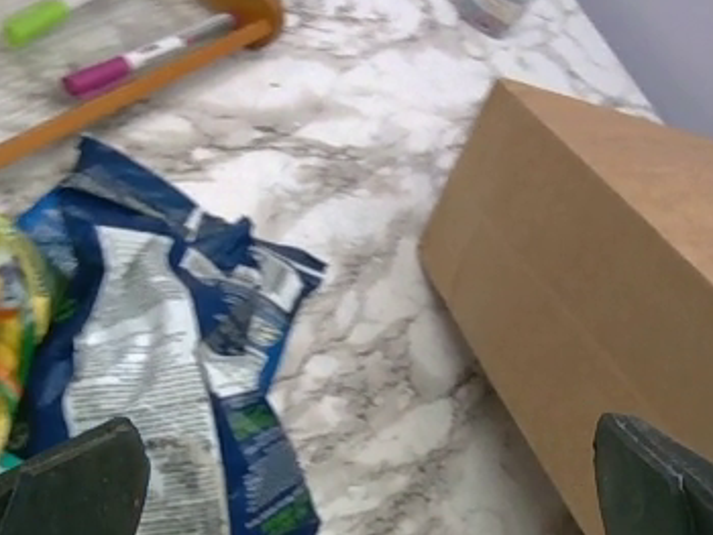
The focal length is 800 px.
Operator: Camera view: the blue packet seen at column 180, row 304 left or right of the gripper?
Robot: Confirmed: left.
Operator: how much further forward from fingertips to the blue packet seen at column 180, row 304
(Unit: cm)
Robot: 13.8 cm.
